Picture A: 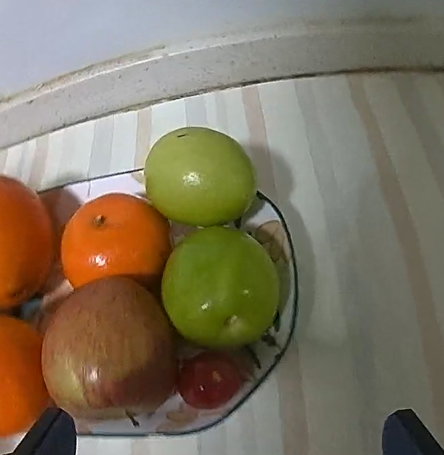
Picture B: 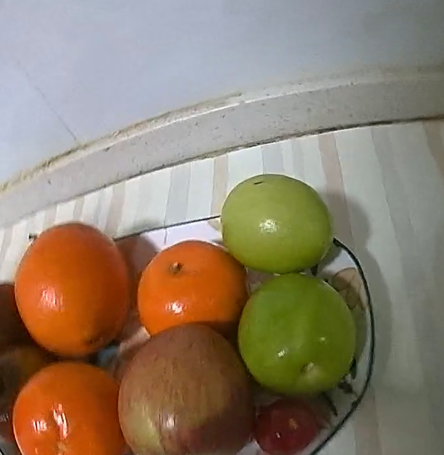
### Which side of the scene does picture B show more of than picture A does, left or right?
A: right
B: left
B

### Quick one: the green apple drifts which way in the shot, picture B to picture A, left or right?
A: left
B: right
A

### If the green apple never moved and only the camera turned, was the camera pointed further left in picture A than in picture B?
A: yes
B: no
B

